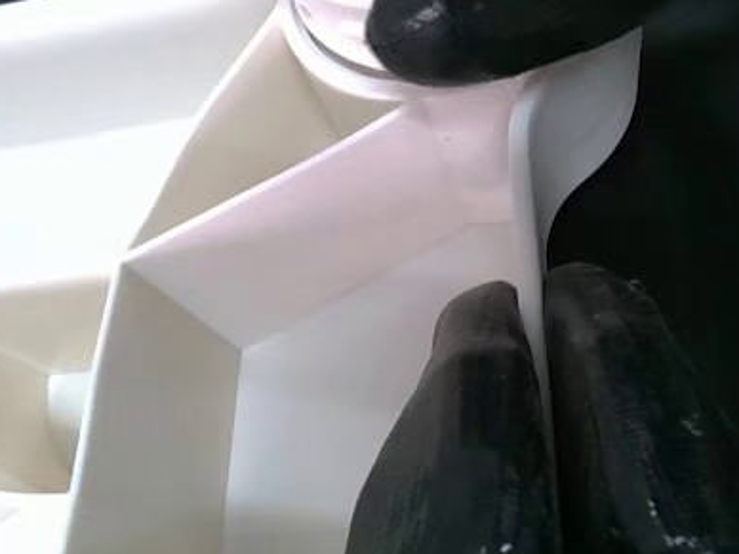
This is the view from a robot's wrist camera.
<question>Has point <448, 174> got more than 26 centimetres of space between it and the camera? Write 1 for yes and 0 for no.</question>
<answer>0</answer>
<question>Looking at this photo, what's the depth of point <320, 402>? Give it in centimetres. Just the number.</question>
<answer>13.7</answer>
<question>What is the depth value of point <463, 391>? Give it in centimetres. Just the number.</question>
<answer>6.7</answer>
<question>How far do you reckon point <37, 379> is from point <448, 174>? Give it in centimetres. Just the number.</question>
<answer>9.2</answer>
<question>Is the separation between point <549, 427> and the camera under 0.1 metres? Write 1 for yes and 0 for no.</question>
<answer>1</answer>
